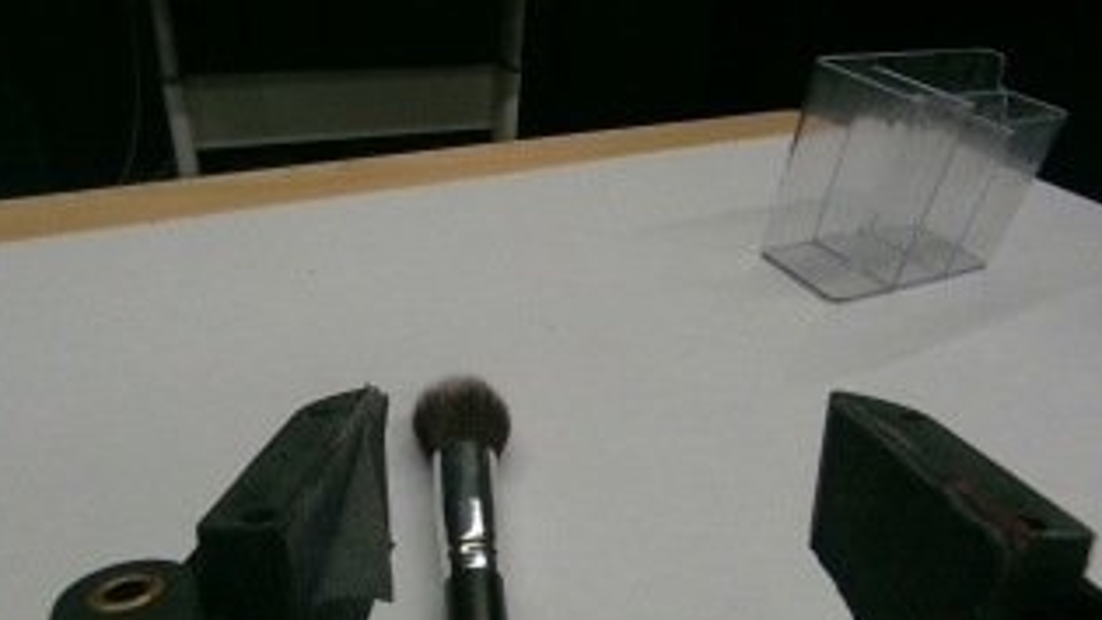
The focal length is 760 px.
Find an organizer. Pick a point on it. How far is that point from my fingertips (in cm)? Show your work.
Where the fingertips would meet: at (593, 461), depth: about 11.4 cm
Organizer: at (914, 162), depth: about 34.0 cm
Forward = object depth - fingertip depth = 34.0 - 11.4 = 22.6 cm
Right of the fingertips: about 16.4 cm
Down from the fingertips: about -11.9 cm
Total distance = sqrt(forward^2 + right^2 + down^2) = sqrt(22.6^2 + 16.4^2 + (-11.9)^2) = 30.4 cm
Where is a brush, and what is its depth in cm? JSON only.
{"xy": [474, 551], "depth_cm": 21.4}
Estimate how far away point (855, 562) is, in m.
0.092
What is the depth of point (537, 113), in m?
1.854
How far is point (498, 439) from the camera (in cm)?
25.7
